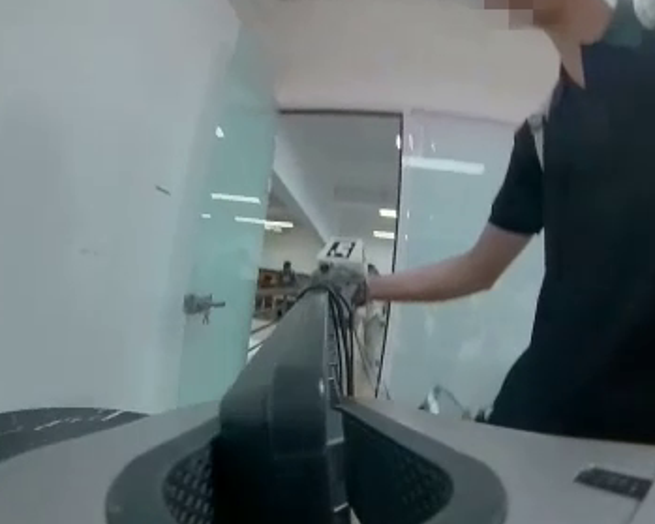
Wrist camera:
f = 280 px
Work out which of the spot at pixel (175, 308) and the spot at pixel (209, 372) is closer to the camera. the spot at pixel (175, 308)
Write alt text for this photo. A person in a dark short-sleeved top reaches toward a device with a white, black-marked block on top, seen past a dark gripper with cables, with a glass door and a bright room behind.
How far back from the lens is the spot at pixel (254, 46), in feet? roughly 5.0 ft
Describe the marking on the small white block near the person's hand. It has a bold, black, angular marking on a white face, like a square fiducial tag.
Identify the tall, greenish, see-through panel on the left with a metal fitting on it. It appears to be an open glass door with a metal lock or handle.
